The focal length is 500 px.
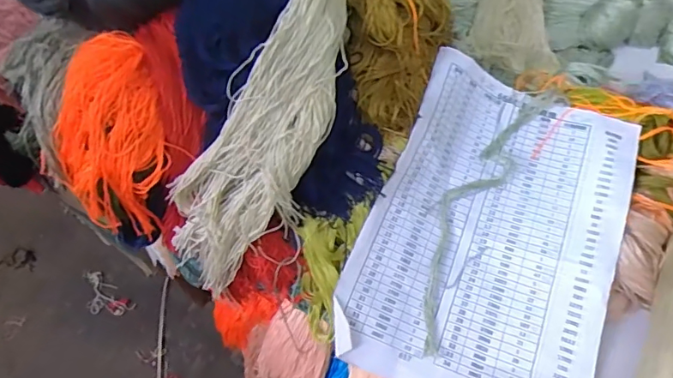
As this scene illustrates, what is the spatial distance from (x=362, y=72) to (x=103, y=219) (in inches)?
9.98

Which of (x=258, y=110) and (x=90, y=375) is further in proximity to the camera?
(x=90, y=375)

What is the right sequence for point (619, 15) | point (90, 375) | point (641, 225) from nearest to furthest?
point (641, 225)
point (619, 15)
point (90, 375)

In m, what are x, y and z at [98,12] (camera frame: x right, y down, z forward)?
(-0.199, -0.147, 0.415)

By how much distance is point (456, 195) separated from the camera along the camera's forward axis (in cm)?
44.8

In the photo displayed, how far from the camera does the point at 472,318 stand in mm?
409

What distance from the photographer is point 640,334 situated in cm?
40.5

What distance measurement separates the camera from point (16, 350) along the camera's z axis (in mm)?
1078

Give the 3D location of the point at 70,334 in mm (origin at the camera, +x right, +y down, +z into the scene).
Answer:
(-575, 315, 1084)

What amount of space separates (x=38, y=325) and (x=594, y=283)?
113.1 centimetres

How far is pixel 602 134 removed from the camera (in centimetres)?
45.7

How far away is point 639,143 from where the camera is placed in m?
0.454

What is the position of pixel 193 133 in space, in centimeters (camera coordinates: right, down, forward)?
(-11.9, -4.6, 41.5)

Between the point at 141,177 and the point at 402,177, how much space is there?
0.216 meters

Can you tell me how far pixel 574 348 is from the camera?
390 mm

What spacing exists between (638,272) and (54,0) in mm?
537

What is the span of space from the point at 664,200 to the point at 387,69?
0.264 m

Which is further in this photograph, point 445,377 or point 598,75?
point 598,75

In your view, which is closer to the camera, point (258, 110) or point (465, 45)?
point (258, 110)

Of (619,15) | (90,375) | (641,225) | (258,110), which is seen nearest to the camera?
(258,110)

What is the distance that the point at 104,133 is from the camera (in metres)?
0.388

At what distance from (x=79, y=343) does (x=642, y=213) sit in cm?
107.7

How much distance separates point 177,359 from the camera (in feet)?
3.449
